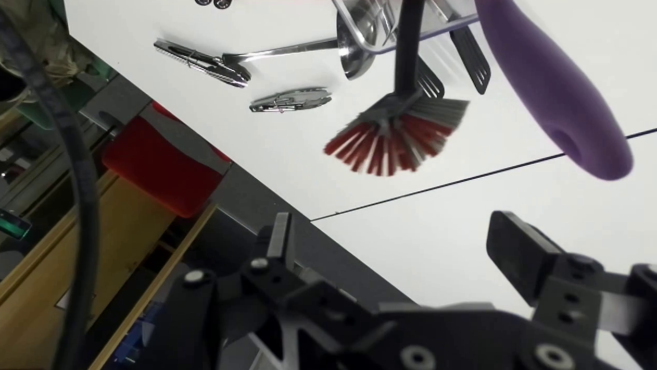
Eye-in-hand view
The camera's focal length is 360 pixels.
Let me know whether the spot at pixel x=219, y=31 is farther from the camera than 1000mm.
no

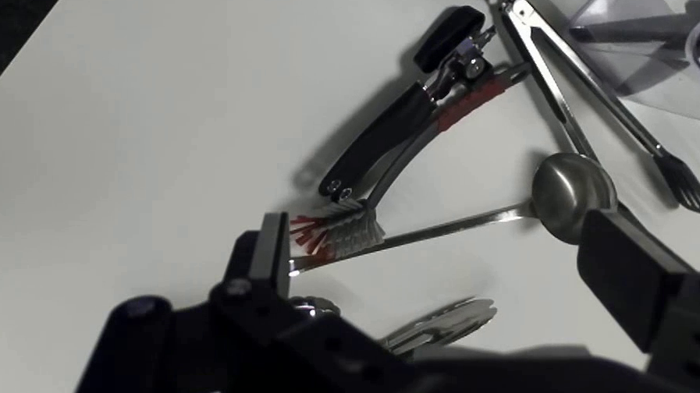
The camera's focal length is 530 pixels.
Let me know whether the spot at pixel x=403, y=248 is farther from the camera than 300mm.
yes

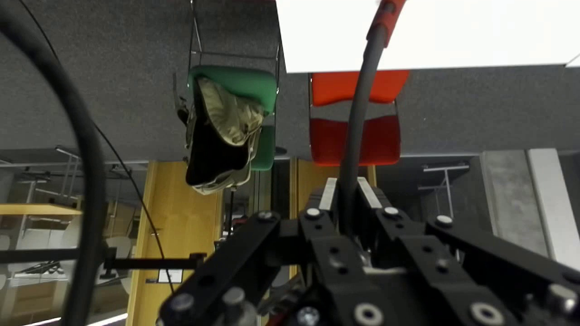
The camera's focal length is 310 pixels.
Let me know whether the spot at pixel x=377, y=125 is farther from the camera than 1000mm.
yes

